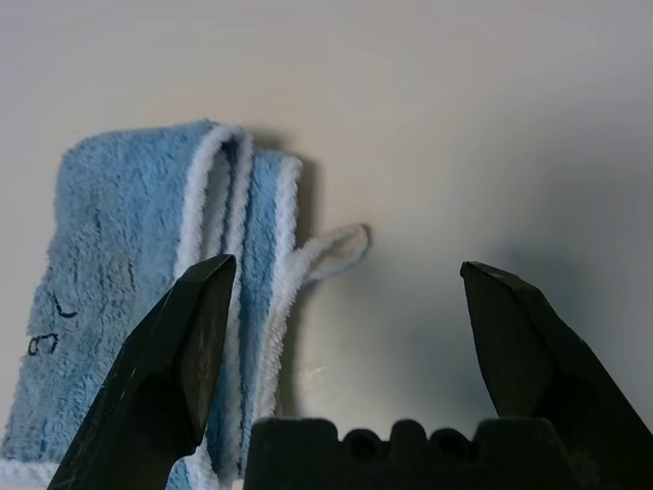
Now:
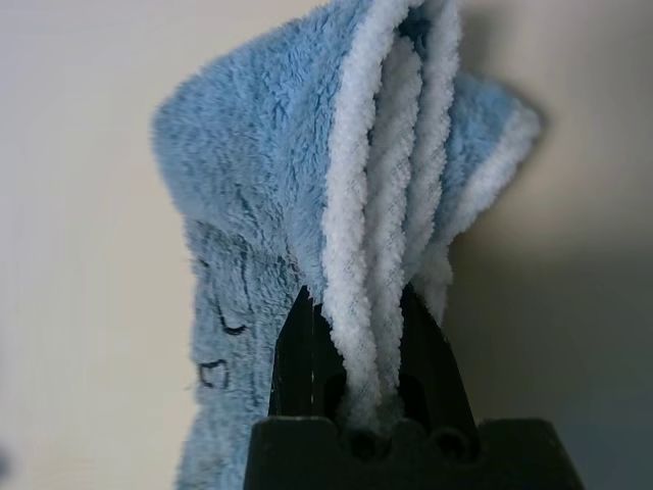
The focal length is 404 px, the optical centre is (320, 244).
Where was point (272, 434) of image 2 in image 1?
on the gripper
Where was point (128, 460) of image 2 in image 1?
out of view
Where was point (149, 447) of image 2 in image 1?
out of view
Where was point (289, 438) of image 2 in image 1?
on the gripper
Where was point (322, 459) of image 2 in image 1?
on the gripper
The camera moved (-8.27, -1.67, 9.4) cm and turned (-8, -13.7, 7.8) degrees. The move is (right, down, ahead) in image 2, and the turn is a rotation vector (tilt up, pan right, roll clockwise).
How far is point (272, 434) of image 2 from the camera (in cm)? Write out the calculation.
In image 1: it moves with the camera, so can't triangulate
Estimated depth ≈ 6.3 cm
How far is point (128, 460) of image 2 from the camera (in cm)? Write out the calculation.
In image 1: out of view, so can't triangulate
Estimated depth ≈ 21.8 cm
